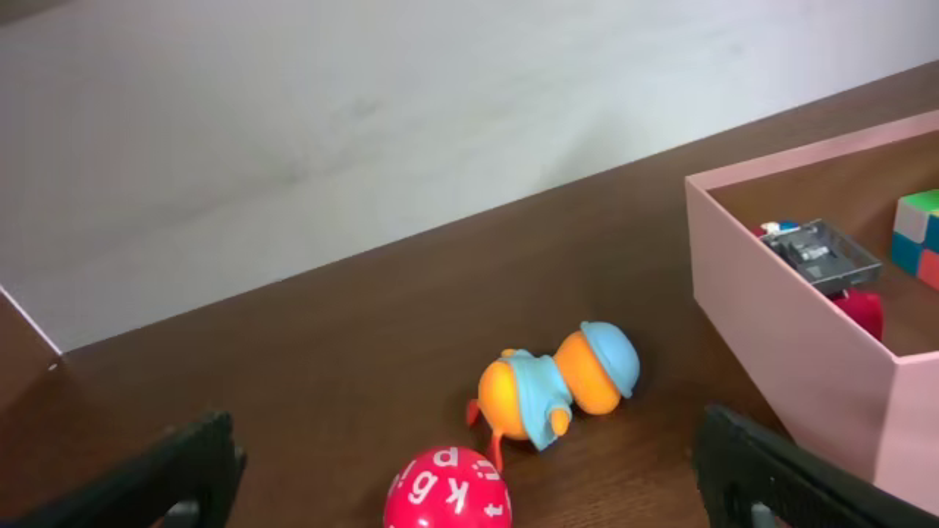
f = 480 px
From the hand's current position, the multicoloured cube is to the right.
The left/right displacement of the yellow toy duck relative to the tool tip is 0.036 m to the right.
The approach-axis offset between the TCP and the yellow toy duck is 0.153 m.
